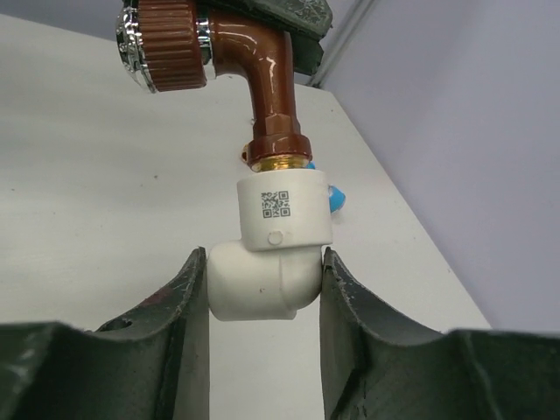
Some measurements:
Drawing a vertical divider line midway between the dark red-brown faucet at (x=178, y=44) and the white elbow fitting, which side of it is the white elbow fitting on, right or left?
right
Relative to the dark red-brown faucet, is the camera's pointing error a leftward one?
no
Using top-left origin pixel coordinates, which of the white elbow fitting or the dark red-brown faucet has the maximum vertical coordinate?
the white elbow fitting
